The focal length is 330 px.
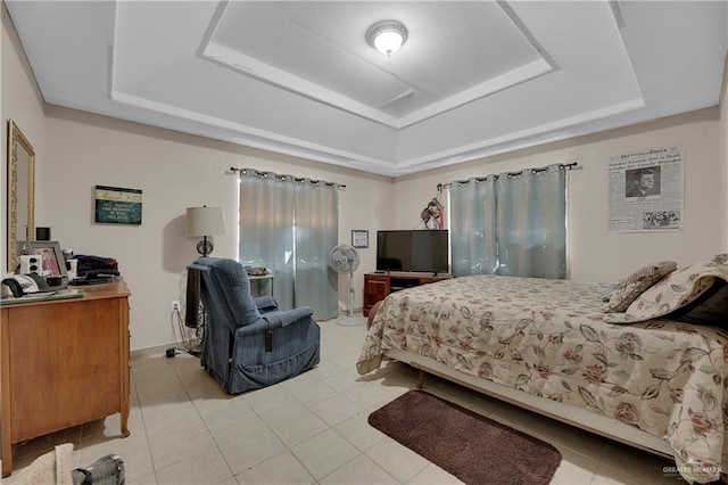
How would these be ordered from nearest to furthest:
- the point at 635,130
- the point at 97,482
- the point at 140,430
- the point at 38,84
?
the point at 97,482 → the point at 140,430 → the point at 38,84 → the point at 635,130

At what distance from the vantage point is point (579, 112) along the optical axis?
3215mm

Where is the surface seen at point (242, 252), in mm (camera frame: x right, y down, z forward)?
(-1438, 115, 3877)

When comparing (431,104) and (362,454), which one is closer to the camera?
(362,454)

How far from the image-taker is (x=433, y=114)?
11.5 feet

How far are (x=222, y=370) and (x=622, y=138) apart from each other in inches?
171

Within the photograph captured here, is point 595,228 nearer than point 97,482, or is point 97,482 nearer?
point 97,482

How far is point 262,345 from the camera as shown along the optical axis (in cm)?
250

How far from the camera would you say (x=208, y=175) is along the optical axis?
11.9ft

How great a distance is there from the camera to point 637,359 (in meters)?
1.56

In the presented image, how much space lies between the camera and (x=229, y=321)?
7.94 ft

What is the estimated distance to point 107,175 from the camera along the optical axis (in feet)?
9.89

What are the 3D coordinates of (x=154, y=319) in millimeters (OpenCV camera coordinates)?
(-2092, 765, 3256)

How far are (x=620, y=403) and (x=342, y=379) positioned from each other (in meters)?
1.83

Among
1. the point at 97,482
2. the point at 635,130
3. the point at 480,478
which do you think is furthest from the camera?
the point at 635,130

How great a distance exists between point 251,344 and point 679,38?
342 cm

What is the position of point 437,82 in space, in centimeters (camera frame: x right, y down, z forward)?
(68, -147, 301)

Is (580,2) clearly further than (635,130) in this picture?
No

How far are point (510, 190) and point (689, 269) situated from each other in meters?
2.62

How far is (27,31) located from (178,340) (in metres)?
2.71

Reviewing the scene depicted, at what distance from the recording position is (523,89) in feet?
9.80

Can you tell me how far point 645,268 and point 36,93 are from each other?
14.3 ft

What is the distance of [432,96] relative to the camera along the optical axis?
3.27 m
